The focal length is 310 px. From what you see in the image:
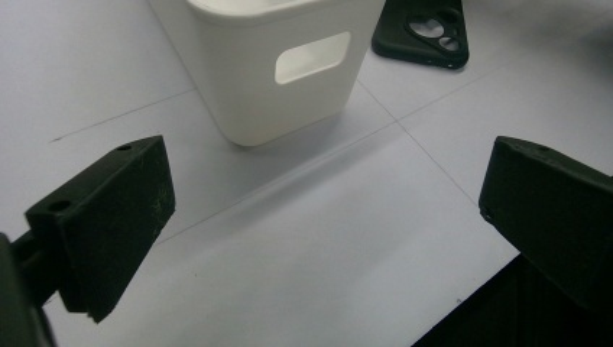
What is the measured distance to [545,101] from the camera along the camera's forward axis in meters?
0.241

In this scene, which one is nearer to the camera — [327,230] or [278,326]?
[278,326]

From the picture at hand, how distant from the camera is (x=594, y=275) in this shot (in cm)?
6.1

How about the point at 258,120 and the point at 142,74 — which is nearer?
the point at 258,120

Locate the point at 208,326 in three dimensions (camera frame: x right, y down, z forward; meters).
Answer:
(-0.045, 0.070, 0.144)

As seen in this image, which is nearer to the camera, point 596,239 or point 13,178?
point 596,239

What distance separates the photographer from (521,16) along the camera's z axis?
0.298m

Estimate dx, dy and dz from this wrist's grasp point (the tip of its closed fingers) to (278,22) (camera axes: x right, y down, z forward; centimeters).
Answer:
(-1.5, -5.3, 1.1)

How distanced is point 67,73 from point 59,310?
0.161 metres

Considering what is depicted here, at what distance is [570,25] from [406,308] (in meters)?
0.323

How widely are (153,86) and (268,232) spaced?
13.4 centimetres

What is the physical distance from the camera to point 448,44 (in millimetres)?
255

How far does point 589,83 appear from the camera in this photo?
25.7cm

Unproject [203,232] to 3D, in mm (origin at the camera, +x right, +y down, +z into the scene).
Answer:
(-55, 31, 167)

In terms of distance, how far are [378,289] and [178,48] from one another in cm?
20.5

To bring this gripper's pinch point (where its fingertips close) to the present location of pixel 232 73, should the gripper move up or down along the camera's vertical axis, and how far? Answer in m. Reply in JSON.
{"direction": "up", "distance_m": 0.039}

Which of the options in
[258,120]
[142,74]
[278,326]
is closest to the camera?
[278,326]

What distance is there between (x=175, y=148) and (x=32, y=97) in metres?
0.103

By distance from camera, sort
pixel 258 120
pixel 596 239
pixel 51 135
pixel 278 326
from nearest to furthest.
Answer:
pixel 596 239, pixel 278 326, pixel 258 120, pixel 51 135

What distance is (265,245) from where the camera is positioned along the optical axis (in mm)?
167

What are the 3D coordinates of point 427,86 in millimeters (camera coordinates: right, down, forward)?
(92, -67, 239)

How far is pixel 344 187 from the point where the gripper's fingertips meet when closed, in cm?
8.4

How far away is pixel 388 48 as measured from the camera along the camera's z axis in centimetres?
24.4

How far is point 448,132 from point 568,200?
0.538ft

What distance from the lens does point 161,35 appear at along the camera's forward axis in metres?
0.243

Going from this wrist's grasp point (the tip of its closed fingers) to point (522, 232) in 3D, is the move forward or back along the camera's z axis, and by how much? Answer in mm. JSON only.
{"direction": "back", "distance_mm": 32}

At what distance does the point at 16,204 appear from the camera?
0.543ft
